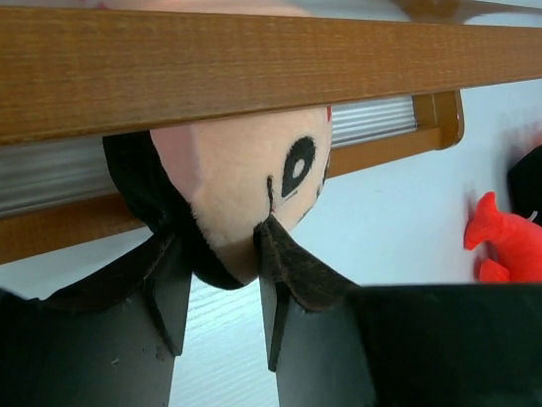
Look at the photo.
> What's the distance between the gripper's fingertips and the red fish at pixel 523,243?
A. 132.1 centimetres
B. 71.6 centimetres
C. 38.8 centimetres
C
